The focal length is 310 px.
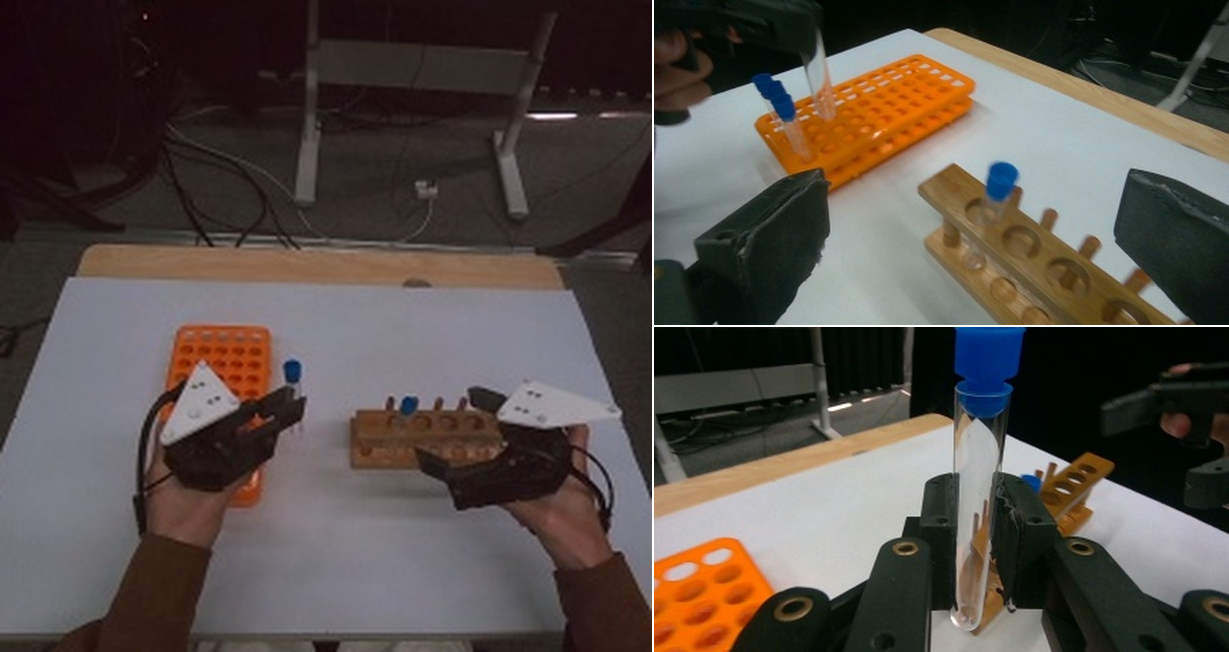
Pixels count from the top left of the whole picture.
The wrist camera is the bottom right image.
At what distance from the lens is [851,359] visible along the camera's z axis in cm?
226.5

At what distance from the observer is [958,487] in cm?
7.8

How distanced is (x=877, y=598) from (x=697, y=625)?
0.205m

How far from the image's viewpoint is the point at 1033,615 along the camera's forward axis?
27.9 cm

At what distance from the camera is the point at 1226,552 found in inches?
15.12

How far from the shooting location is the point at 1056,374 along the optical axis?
99.1 centimetres

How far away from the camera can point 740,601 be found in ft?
0.699

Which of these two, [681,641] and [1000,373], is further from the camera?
[681,641]

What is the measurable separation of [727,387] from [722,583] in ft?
5.119

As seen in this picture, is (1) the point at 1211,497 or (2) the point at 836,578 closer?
(1) the point at 1211,497

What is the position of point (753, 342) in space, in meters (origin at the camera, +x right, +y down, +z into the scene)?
(-1.068, -0.830, 1.758)

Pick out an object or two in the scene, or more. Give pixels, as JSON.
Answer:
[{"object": "clear test tube", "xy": [975, 482]}]

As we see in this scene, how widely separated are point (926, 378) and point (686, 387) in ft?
3.430

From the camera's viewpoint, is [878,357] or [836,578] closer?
[836,578]

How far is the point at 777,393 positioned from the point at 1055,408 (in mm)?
1374

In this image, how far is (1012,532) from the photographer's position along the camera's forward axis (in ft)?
0.258

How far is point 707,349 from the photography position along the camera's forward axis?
1620 mm

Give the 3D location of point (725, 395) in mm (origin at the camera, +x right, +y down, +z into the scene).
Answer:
(-1006, -437, 1449)
